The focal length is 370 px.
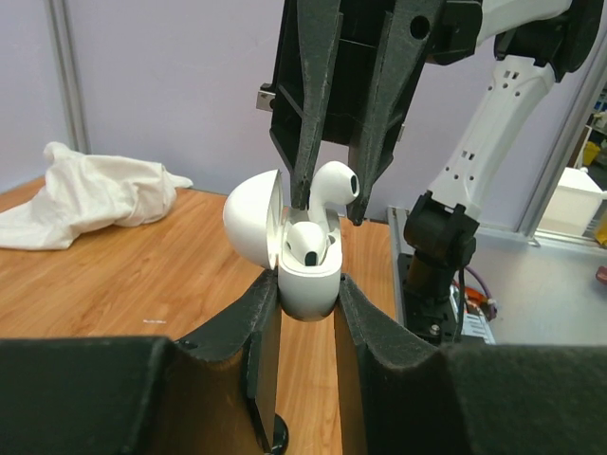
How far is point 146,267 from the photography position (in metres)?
0.527

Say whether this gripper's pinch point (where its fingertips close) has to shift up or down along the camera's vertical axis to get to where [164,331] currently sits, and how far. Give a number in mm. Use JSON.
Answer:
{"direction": "down", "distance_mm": 98}

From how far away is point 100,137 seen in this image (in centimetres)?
85.5

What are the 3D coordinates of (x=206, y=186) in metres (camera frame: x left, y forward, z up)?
(0.244, 0.876, 0.105)

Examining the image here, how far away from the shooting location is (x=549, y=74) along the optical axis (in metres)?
0.420

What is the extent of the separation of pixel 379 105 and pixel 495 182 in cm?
71.8

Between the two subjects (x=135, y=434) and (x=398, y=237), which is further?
(x=398, y=237)

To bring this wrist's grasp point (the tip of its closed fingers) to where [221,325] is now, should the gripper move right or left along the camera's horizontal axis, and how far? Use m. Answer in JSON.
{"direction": "left", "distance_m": 0.020}

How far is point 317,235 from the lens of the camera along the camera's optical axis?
0.114 metres

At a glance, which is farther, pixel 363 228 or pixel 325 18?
pixel 363 228

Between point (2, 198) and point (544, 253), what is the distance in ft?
3.363

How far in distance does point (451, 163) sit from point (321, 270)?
0.412 m

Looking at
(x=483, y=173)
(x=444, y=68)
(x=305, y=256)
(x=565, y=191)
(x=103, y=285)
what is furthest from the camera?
(x=565, y=191)

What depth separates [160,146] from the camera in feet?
2.771

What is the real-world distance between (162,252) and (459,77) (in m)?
0.621

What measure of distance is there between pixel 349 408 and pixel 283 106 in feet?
0.471

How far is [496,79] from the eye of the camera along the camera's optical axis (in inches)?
17.40

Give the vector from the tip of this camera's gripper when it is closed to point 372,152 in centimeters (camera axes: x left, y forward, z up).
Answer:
(-2.4, -1.3, 4.7)

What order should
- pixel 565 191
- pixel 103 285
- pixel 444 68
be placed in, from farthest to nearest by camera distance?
pixel 565 191, pixel 444 68, pixel 103 285

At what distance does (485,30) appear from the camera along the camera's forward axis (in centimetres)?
31.5

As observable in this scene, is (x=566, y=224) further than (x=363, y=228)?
Yes

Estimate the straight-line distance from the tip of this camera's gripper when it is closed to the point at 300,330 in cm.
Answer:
32.7

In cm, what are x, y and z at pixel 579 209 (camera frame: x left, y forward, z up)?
(-116.1, 157.6, 9.4)

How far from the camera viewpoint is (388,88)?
13.9 cm

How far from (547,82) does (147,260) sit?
570mm

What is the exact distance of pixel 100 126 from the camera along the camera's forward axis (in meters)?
0.841

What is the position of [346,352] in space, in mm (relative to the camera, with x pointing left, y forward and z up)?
(-9, 89, -29)
